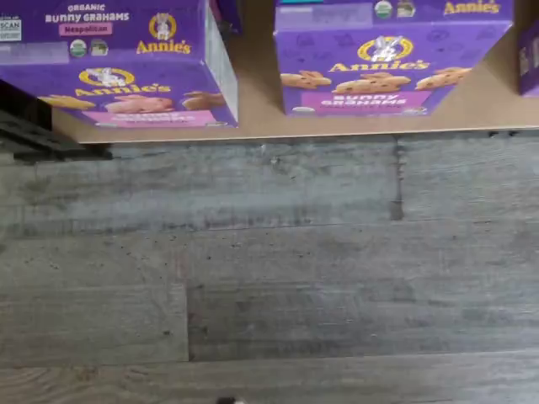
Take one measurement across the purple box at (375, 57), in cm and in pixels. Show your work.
Real span ~ 13.7 cm
Endpoints: (278, 57), (482, 57)
Apparent span = 482 - 278 = 204 px
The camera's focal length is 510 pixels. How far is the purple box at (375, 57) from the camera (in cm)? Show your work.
Distance = focal length * real span / apparent span = 510 * 13.7 / 204 = 34.2 cm
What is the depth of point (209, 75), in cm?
32.8
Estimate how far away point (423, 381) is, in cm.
53.7
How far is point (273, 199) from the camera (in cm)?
56.3
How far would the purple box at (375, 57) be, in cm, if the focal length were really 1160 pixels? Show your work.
Distance = focal length * real span / apparent span = 1160 * 13.7 / 204 = 77.9 cm
